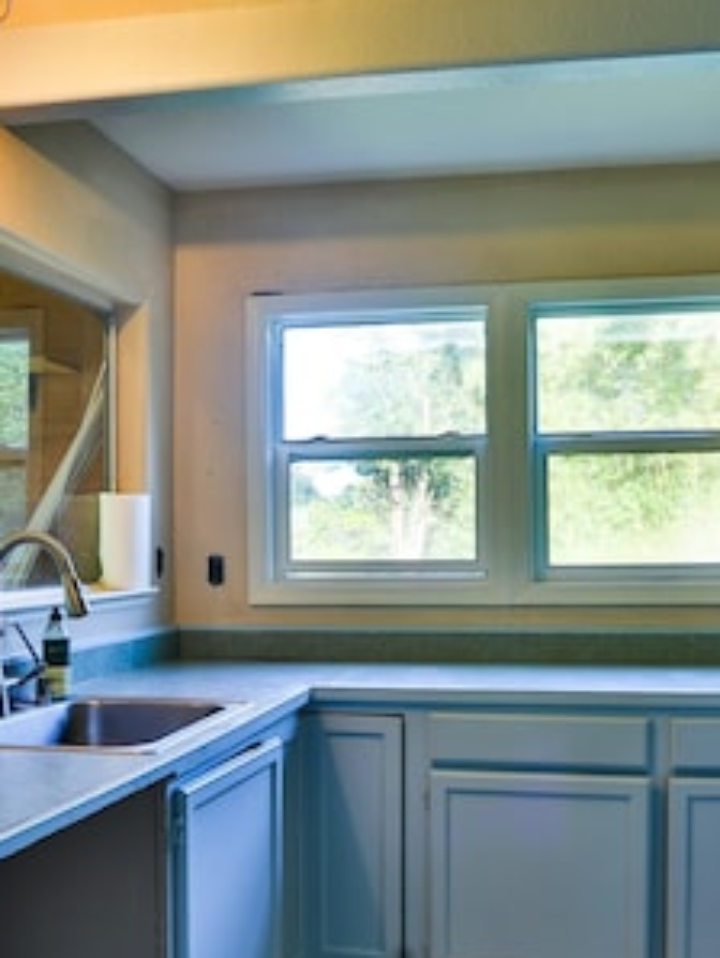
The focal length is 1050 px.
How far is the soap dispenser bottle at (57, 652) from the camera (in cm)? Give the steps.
Edge pixels: (57, 605), (54, 700)
Physical span: about 21.9 cm
Apparent span = sqrt((57 - 54)^2 + (700 - 605)^2) = 95 px
Depth = focal length * physical span / apparent span = 1050 * 21.9 / 95 = 242.1 cm
